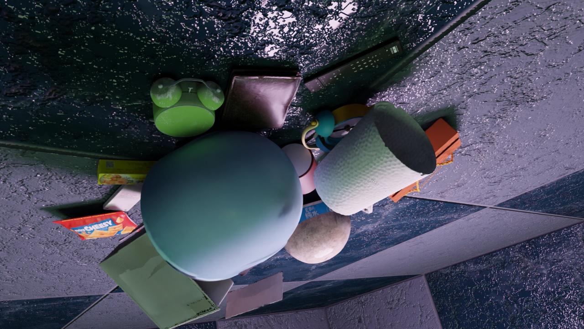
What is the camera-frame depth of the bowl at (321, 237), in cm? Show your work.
Edges: (287, 240), (347, 240)
Physical size across the view ≈ 14.7 cm
Size in pixels = 347 − 287 = 60 px
Focal length ≈ 420 px
Depth = focal length × physical size / size in pixels = 420 × 14.7 / 60 = 102.9 cm
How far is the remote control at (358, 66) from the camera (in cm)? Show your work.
Edges: (306, 87), (400, 44)
Physical size across the view ≈ 14.4 cm
Size in pixels = √((400 − 306)² + (87 − 44)²) = 103 px
Depth = focal length × physical size / size in pixels = 420 × 14.4 / 103 = 58.7 cm
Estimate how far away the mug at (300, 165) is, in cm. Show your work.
Edges: (292, 143), (314, 190)
Physical size across the view ≈ 9.6 cm
Size in pixels = √((314 − 292)² + (190 − 143)²) = 52 px
Depth = focal length × physical size / size in pixels = 420 × 9.6 / 52 = 77.5 cm
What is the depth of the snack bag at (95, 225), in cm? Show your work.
Edges: (53, 221), (137, 225)
Physical size across the view ≈ 17.6 cm
Size in pixels = √((137 − 53)² + (225 − 221)²) = 84 px
Depth = focal length × physical size / size in pixels = 420 × 17.6 / 84 = 88.0 cm
